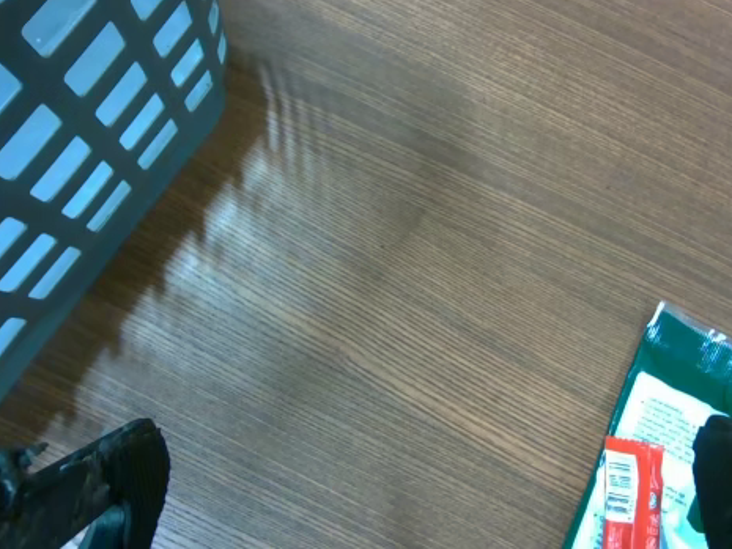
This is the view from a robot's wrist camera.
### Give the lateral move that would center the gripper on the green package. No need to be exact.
15 centimetres right.

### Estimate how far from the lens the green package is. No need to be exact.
29 centimetres.

